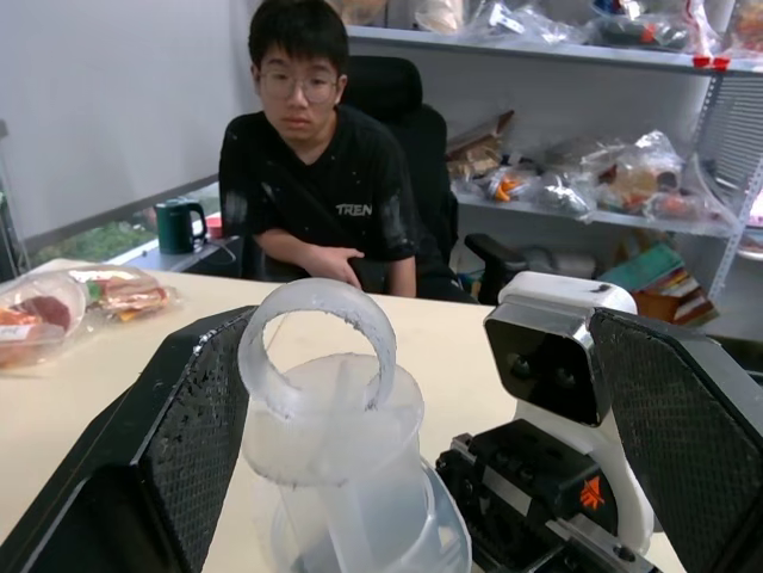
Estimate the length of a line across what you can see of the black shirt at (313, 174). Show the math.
Physical size ≈ 42.1 cm
Edge pixels: (221, 159), (410, 191)
Size in the image = √((410 − 221)² + (191 − 159)²) = 192 px
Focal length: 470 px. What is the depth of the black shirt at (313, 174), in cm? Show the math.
Depth = focal length × physical size / size in the image = 470 × 42.1 / 192 = 103.1 cm
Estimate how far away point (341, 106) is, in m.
1.006
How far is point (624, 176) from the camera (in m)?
1.390
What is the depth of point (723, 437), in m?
0.062
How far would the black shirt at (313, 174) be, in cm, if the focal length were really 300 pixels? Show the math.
Depth = focal length × physical size / size in the image = 300 × 42.1 / 192 = 65.8 cm
